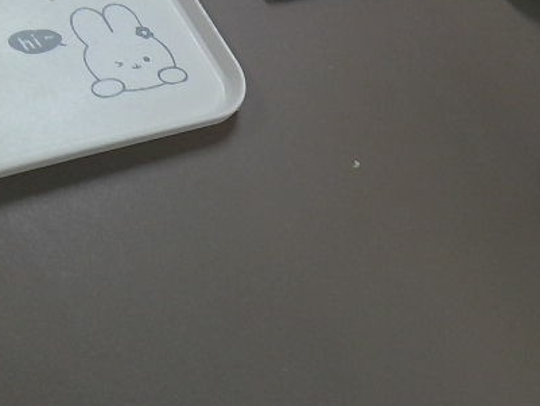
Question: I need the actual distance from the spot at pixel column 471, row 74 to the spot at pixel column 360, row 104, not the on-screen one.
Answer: 13.2 cm.

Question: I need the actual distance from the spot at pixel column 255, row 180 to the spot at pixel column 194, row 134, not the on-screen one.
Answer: 4.3 cm.

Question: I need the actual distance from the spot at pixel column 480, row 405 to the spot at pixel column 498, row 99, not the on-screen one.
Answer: 26.3 cm.

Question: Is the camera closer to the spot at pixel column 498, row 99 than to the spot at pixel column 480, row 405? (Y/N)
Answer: N.

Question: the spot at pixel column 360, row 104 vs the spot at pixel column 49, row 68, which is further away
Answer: The spot at pixel column 360, row 104.

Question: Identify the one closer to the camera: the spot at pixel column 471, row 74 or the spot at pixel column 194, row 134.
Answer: The spot at pixel column 194, row 134.

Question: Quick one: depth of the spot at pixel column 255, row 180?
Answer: 35.8 cm.

